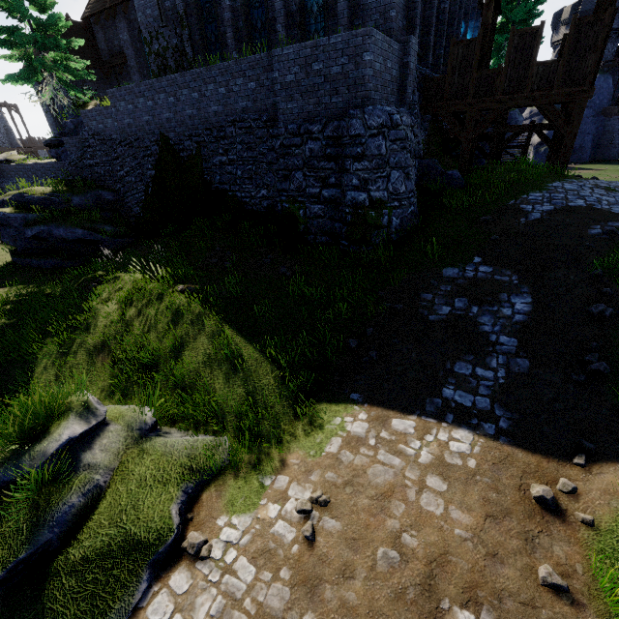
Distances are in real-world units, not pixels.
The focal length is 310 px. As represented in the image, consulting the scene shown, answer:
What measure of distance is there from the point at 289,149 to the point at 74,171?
1576 cm

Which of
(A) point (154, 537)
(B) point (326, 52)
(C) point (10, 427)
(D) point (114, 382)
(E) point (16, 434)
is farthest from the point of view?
(B) point (326, 52)

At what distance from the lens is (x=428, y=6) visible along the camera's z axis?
1488 centimetres

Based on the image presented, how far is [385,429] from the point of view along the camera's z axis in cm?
577

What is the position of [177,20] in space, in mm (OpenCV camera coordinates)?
(-7058, -15435, 16547)

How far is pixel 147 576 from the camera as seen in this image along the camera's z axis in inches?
168

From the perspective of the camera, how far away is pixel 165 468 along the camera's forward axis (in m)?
5.44

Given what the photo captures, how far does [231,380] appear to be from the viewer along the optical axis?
7.31 m

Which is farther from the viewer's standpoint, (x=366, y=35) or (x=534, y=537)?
(x=366, y=35)

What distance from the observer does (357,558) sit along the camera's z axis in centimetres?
419

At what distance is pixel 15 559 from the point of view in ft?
13.1

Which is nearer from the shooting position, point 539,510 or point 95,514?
point 539,510

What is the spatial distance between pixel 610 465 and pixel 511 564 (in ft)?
7.32

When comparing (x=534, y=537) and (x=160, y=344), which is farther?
(x=160, y=344)

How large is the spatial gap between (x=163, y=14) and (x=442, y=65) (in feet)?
54.7

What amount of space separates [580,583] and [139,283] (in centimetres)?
1224

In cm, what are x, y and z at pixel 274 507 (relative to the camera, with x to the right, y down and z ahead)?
(-57, 319, 499)

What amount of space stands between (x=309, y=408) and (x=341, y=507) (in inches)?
84.4

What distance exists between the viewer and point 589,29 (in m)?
11.0

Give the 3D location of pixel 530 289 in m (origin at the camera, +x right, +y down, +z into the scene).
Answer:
(5.22, -0.47, 7.30)

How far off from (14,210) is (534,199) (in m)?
23.8

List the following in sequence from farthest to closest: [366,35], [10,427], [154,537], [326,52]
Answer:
[326,52], [366,35], [10,427], [154,537]

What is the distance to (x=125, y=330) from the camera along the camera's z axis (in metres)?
9.25
